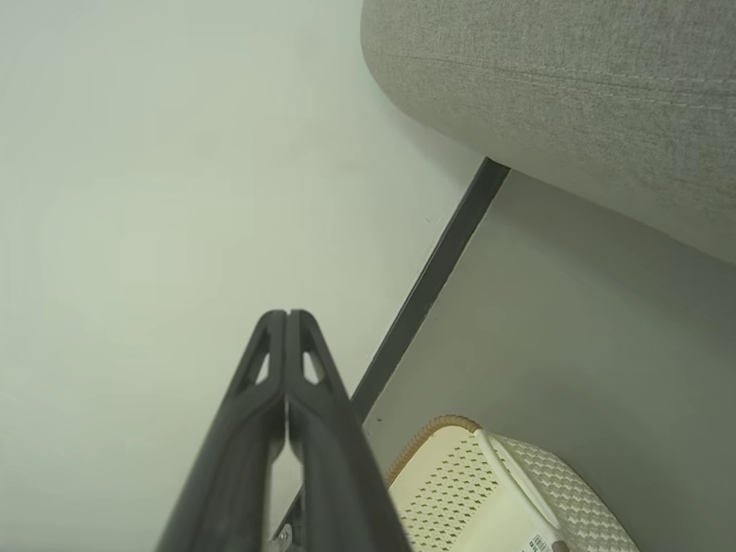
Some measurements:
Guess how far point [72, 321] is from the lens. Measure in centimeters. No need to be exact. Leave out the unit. 60
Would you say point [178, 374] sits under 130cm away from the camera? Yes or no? yes
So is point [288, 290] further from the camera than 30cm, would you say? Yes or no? yes
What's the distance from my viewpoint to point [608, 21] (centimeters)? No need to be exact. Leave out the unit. 21
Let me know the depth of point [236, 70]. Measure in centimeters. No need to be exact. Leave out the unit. 53
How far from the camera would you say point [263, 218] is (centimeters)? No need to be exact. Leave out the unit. 63
